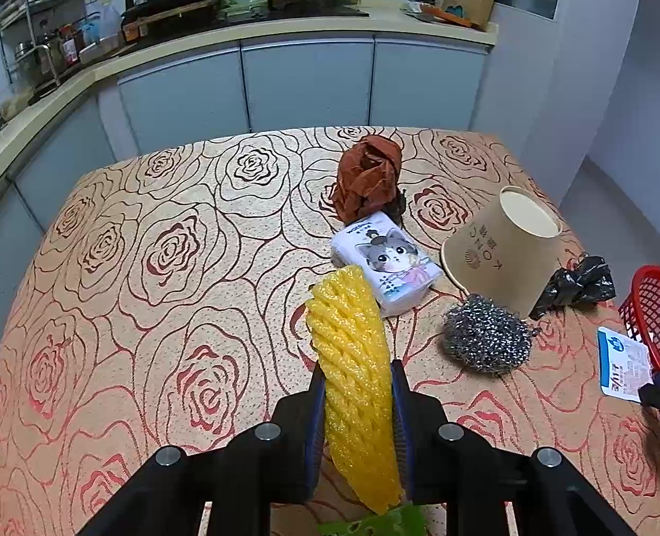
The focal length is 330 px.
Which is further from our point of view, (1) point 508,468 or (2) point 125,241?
(2) point 125,241

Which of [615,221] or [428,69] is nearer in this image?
[428,69]

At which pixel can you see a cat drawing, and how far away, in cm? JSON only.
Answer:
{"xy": [388, 264], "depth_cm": 22.5}

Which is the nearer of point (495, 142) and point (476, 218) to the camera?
point (476, 218)

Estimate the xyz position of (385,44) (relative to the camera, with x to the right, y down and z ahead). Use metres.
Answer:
(0.141, -0.633, 0.747)

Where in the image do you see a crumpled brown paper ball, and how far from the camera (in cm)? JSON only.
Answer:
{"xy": [369, 176], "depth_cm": 23.2}

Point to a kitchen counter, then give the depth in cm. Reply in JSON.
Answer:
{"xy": [303, 26], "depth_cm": 68.0}

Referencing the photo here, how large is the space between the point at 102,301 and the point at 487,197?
402 millimetres

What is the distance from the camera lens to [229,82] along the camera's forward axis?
29.89 inches

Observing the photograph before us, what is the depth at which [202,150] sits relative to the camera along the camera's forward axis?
39.0 cm

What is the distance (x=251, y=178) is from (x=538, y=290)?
0.984ft

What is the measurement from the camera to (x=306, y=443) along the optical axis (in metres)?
0.07

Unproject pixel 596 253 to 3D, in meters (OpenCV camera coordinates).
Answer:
(1.280, -0.099, 1.182)

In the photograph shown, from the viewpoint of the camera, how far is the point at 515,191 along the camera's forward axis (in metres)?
0.20

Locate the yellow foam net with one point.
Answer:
[353,364]

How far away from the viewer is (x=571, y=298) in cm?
20.8

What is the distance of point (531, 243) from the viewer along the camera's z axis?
0.564 feet

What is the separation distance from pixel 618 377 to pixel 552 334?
0.08 meters

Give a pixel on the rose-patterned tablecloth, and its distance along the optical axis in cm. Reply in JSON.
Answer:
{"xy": [144, 279], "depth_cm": 25.7}

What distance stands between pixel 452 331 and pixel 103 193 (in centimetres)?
44.1

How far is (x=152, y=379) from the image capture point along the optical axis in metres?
0.20

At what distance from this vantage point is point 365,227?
0.815ft
